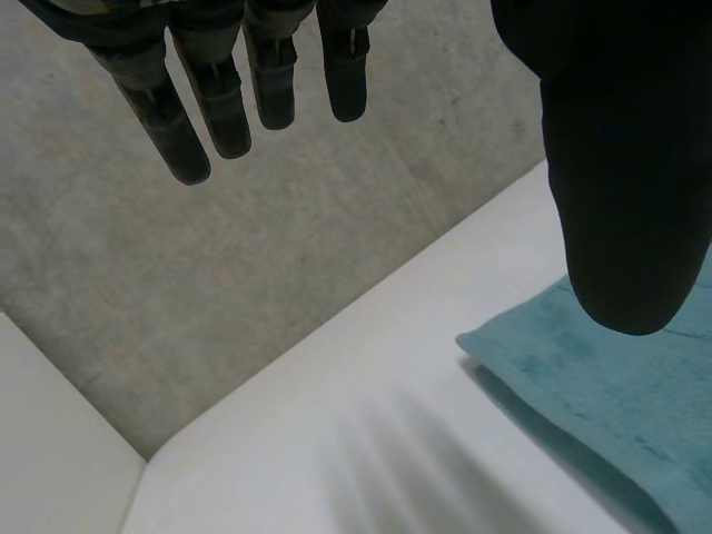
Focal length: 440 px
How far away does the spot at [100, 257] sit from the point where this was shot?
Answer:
around 594 millimetres
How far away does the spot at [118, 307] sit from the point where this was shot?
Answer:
around 608 millimetres
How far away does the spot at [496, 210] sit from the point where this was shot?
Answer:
around 671 millimetres
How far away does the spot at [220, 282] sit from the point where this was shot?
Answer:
around 638 millimetres
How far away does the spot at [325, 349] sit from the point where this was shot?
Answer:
around 588 millimetres
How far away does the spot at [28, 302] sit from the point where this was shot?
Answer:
around 579 millimetres
